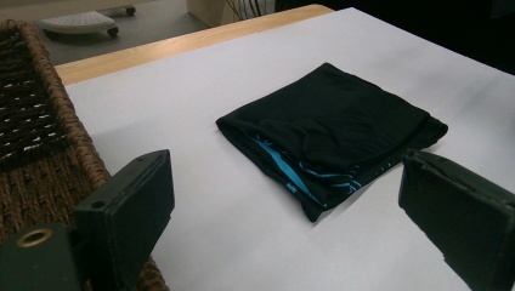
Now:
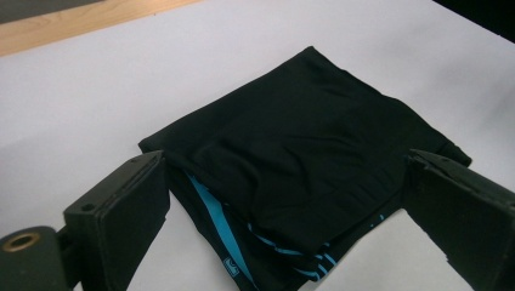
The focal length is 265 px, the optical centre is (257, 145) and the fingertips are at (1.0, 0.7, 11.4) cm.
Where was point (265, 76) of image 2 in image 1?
[296, 82]
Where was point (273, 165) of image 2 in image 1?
[312, 130]
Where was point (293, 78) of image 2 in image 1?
[316, 82]
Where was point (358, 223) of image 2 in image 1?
[374, 161]
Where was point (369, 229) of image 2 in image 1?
[381, 173]
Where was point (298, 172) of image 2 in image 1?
[329, 134]
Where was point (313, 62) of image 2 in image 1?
[330, 72]
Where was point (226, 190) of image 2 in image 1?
[284, 142]
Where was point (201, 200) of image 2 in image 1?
[265, 152]
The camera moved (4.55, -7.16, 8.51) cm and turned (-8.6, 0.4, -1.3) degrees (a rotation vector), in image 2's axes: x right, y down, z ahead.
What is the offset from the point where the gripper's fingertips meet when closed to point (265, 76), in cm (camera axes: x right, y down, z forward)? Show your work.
Same point in image 1: (296, 82)
Lens distortion: small
Without the rotation = (296, 82) rotated by (8.6, -0.4, 1.3) degrees = (298, 39)
Disparity in y = 39 - 76 = -37 px
Pixels from centre = 39 - 145 = -106 px
Depth = (focal length × move down - pixels from centre × move ahead) / disparity = (265 × (-7.16) - (-106) × 8.51) / (-37) = (-1897.4 - (-902.06)) / (-37) = -995.34 / (-37) = 26.9 cm
Right of the camera = (x - centre x) × depth / focal length = (265 - 257) × 26.9 / 265 = 0.8 cm
Down from the camera = (y - centre y) × depth / focal length = (76 - 145) × 26.9 / 265 = -7.0 cm
Offset = (right, down, depth) - fingertips = (0.8, -7.0, 26.9) - (1.0, 0.7, 11.4) = (-0.2, -7.7, 15.5) cm
Would closing now pinch that exact spot? no
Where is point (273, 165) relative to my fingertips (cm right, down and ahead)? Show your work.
Same point in image 1: (312, 130)
Lens distortion: small
Without the rotation = (312, 130) rotated by (8.6, -0.4, 1.3) degrees = (312, 91)
Disparity in y = 91 - 165 = -74 px
Pixels from centre = 91 - 145 = -54 px
Depth = (focal length × move down - pixels from centre × move ahead) / disparity = (265 × (-7.16) - (-54) × 8.51) / (-74) = (-1897.4 - (-459.54)) / (-74) = -1437.86 / (-74) = 19.4 cm
Right of the camera = (x - centre x) × depth / focal length = (273 - 257) × 19.4 / 265 = 1.2 cm
Down from the camera = (y - centre y) × depth / focal length = (165 - 145) × 19.4 / 265 = 1.5 cm
Offset = (right, down, depth) - fingertips = (1.2, 1.5, 19.4) - (1.0, 0.7, 11.4) = (0.2, 0.8, 8.0) cm
Would closing now pinch that exact spot? no
